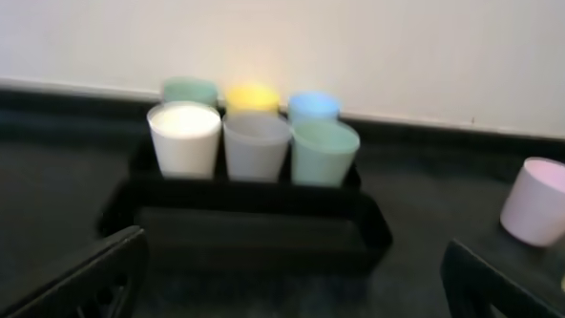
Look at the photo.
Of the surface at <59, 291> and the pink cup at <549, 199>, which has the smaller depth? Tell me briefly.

The surface at <59, 291>.

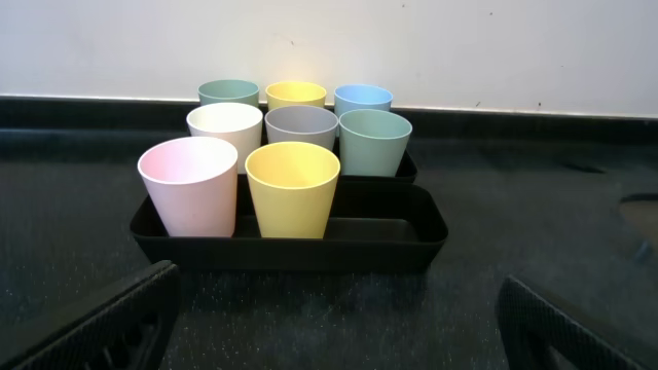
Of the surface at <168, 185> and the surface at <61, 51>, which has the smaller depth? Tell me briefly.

The surface at <168, 185>.

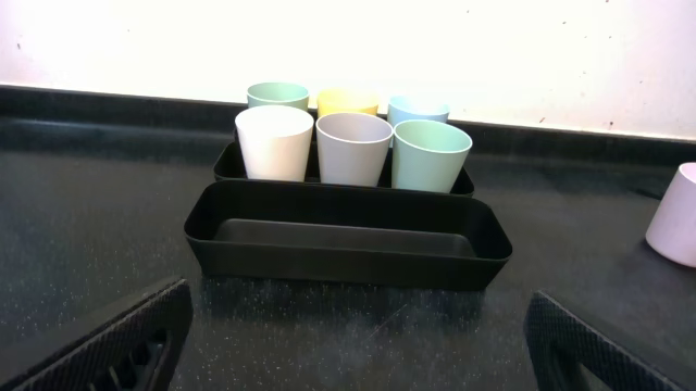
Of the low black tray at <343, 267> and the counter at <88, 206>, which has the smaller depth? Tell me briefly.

The low black tray.

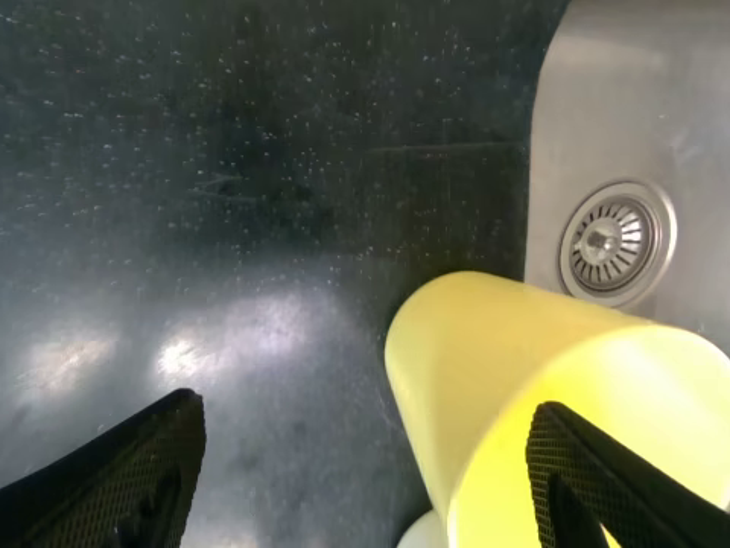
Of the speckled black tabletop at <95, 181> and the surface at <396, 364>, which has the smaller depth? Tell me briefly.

The speckled black tabletop at <95, 181>.

